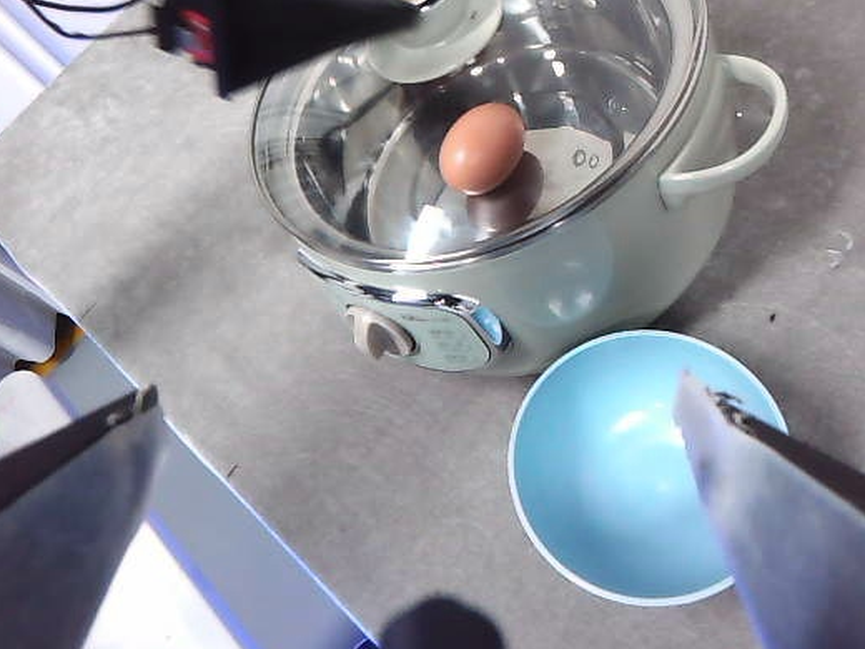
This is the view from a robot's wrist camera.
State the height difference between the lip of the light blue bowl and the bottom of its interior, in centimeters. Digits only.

4.4

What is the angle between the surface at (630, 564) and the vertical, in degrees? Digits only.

37

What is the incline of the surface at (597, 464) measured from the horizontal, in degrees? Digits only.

14

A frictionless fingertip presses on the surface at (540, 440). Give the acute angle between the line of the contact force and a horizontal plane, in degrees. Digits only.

28

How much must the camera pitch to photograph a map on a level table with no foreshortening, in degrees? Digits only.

35

